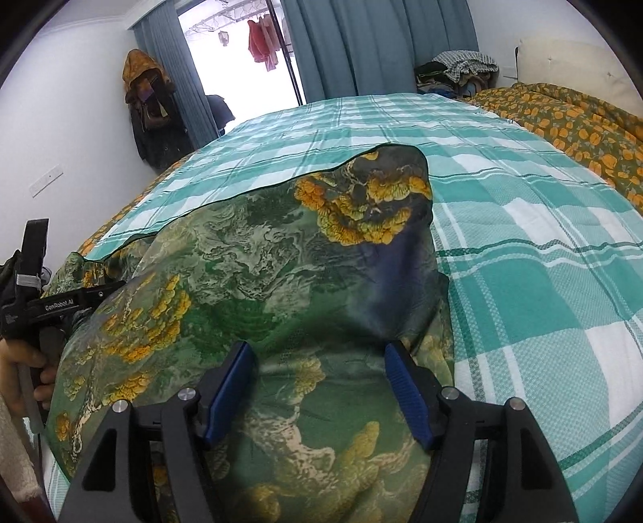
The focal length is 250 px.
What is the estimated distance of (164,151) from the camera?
179.4 cm

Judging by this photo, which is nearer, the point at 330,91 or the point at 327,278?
the point at 327,278

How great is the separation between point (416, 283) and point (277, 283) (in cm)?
7.6

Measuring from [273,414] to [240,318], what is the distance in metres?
0.058

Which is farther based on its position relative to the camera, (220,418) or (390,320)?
(390,320)

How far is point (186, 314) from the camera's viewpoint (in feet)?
0.451

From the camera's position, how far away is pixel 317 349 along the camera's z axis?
11.5 cm

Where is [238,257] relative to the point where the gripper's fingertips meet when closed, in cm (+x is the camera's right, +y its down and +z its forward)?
(-5.2, -4.9, 2.2)

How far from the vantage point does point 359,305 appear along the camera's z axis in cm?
11.9

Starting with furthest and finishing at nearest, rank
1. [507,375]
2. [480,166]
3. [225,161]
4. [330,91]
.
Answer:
[330,91], [225,161], [480,166], [507,375]

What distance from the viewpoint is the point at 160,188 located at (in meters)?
0.627

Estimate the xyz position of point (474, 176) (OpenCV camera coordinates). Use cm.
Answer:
(22.1, -14.2, 27.1)

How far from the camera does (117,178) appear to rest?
155.1cm

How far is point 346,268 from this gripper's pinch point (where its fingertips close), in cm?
4.4

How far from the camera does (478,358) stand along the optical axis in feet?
0.356

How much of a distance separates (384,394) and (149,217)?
0.569 m

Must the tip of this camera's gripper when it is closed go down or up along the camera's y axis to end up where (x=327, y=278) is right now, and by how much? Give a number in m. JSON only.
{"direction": "up", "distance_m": 0.036}

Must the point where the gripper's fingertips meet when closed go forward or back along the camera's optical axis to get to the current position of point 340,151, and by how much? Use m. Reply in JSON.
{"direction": "forward", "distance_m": 0.290}

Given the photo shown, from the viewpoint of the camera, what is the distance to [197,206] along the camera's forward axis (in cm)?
40.1

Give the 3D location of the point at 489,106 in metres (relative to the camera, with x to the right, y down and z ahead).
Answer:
(0.745, -0.739, 0.666)

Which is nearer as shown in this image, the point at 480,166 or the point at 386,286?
the point at 386,286

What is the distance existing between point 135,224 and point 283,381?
0.555m

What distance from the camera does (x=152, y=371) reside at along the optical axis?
0.381 feet

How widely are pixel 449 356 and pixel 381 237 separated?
0.248ft

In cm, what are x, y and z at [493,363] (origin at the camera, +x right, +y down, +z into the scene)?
(9.5, 4.6, 10.1)

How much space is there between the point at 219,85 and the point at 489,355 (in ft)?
11.104

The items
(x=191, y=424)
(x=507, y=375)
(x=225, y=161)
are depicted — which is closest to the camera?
(x=191, y=424)
